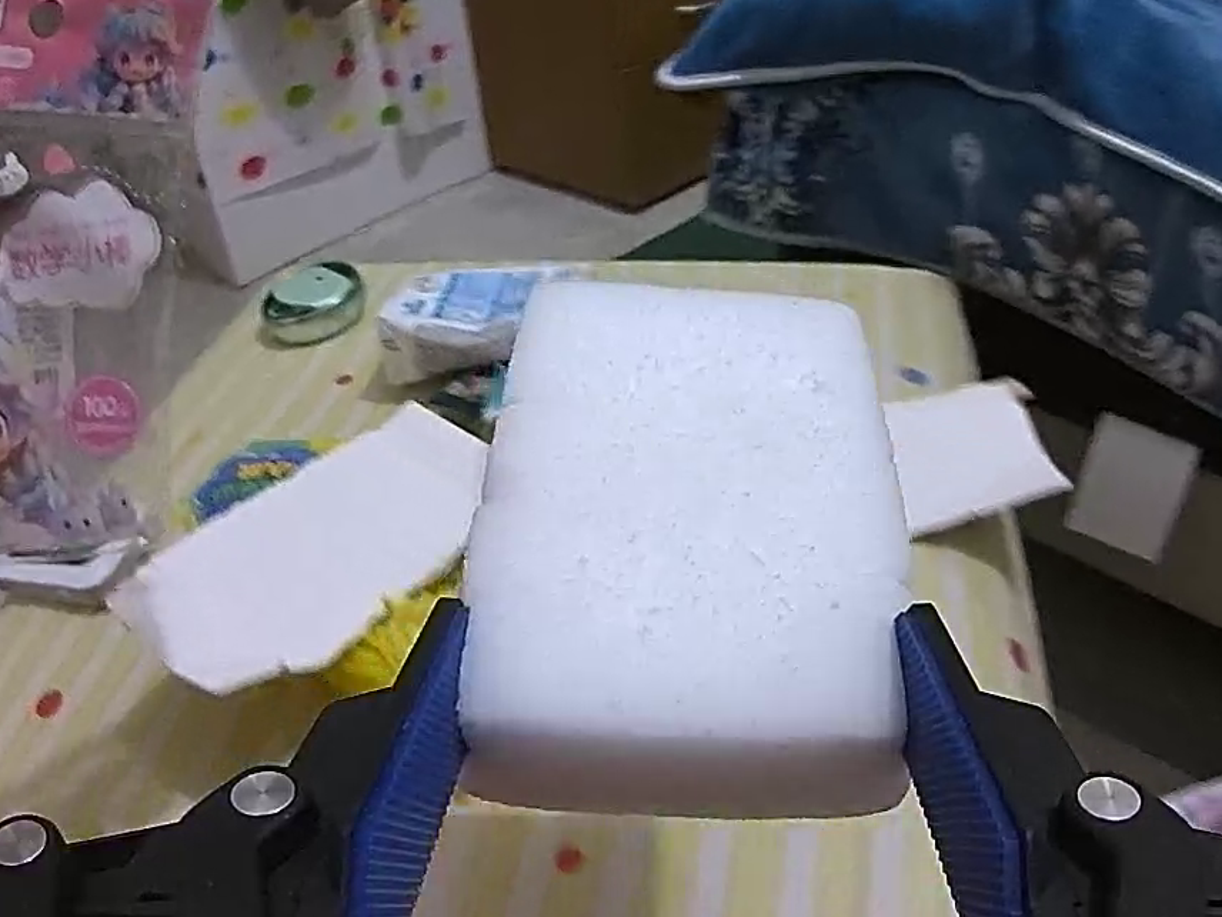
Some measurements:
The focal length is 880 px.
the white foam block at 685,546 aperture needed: 0.06 m
